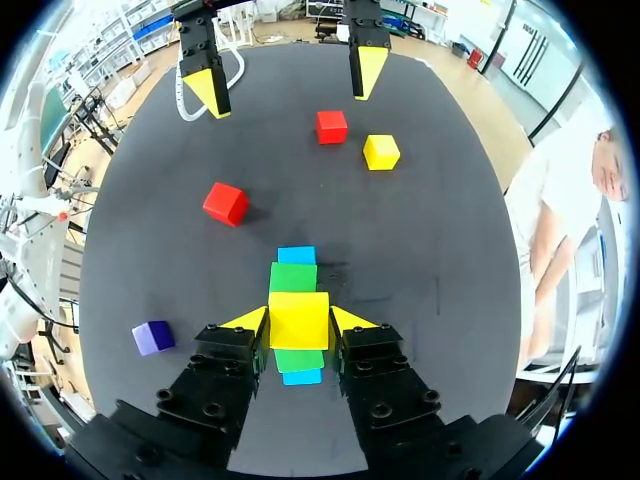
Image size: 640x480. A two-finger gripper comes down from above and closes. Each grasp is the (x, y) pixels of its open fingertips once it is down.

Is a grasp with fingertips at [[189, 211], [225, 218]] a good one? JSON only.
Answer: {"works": false, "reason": "finger_hits_object"}

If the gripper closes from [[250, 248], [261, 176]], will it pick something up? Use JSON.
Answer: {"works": false, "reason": "slips"}

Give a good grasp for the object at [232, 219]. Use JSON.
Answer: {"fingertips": [[220, 236], [248, 186]]}

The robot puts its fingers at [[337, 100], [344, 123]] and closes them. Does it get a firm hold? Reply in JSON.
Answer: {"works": false, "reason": "finger_hits_object"}

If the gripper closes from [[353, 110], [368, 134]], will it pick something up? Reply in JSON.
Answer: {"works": false, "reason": "misses"}

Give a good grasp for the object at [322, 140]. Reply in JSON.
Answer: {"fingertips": [[308, 133], [350, 131]]}

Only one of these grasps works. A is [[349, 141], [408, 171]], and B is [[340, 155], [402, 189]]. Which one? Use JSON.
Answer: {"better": "A", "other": "slips"}

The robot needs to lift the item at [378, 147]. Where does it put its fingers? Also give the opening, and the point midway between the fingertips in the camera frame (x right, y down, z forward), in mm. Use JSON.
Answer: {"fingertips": [[353, 155], [402, 159]], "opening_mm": 64, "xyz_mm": [85, -89, 227]}

